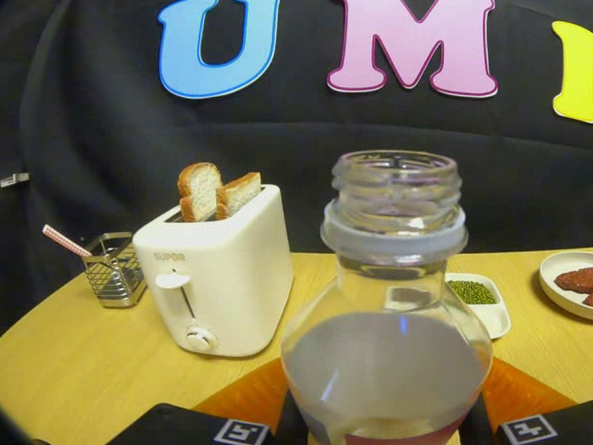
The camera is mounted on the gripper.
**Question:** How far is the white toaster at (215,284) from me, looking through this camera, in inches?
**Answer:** Around 10.7 inches

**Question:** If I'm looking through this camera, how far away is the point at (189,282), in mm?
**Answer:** Around 273 millimetres

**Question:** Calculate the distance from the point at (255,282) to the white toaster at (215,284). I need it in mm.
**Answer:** Around 49 millimetres

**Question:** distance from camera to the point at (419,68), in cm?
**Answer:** Around 51.1 centimetres

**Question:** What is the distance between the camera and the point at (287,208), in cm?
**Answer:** Around 64.0 centimetres

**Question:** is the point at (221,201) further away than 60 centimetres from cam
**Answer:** No

